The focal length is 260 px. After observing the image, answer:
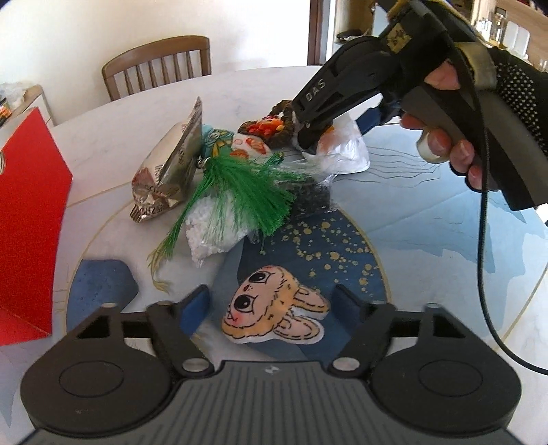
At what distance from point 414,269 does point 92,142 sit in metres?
0.433

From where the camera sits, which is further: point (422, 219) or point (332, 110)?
point (422, 219)

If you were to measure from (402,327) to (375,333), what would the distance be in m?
0.015

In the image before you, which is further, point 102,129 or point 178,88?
point 178,88

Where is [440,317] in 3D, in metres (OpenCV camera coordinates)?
(0.065, 0.034, 0.078)

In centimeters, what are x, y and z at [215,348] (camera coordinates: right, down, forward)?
(-3.5, 7.4, 14.3)

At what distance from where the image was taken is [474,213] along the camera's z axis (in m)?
0.215

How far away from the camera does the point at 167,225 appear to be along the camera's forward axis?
204mm

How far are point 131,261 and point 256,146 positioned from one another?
141 mm

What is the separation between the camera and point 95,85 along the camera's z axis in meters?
0.795

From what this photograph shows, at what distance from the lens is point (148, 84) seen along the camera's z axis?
881mm

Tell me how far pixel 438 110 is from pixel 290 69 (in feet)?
1.360

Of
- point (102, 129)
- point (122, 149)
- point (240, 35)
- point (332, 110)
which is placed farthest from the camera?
point (240, 35)

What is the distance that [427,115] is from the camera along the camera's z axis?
153 mm

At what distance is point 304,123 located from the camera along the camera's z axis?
192 mm

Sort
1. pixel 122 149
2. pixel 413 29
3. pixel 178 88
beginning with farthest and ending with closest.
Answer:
pixel 178 88 > pixel 122 149 > pixel 413 29

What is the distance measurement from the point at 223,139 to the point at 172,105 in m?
0.224

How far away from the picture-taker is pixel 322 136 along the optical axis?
0.721ft

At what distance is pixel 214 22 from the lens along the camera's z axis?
0.833m

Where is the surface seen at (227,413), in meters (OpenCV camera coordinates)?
(-0.009, 0.039, 0.043)

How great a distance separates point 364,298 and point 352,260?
3.2cm

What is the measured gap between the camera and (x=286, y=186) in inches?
7.06

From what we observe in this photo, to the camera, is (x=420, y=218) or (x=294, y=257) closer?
(x=294, y=257)
